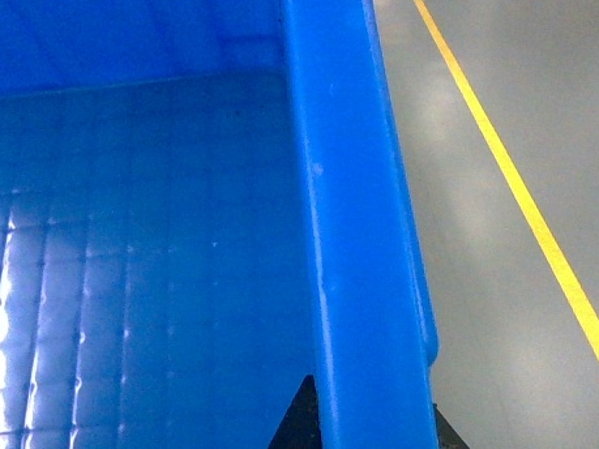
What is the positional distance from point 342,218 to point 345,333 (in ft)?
0.059

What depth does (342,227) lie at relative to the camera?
0.265ft

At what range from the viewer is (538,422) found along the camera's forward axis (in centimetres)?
113.4

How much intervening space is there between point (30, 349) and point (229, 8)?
0.621ft

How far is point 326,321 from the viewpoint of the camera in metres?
0.076

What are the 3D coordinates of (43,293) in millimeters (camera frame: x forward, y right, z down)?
(258, -126, 34)

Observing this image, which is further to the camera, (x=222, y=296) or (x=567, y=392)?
(x=567, y=392)

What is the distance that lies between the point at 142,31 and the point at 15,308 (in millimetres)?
152

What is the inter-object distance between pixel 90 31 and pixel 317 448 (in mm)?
261

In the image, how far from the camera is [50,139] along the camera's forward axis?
295 millimetres

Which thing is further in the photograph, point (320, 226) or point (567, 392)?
point (567, 392)

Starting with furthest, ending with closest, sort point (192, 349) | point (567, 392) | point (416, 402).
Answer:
point (567, 392) → point (192, 349) → point (416, 402)

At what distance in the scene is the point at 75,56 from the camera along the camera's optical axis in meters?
0.287

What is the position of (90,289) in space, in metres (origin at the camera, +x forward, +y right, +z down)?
(0.256, -0.102, 0.032)

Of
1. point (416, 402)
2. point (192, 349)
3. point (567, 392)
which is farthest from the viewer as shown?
point (567, 392)

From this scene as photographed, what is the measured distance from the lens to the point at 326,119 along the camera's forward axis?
0.090 meters

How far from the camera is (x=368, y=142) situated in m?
0.087

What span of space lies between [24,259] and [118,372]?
8.1cm

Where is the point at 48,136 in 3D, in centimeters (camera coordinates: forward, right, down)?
(29.6, -13.8, -4.8)

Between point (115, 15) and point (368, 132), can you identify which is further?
point (115, 15)

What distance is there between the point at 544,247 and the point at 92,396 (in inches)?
59.16

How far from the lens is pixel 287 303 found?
24.1cm

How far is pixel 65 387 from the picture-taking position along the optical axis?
0.235 meters
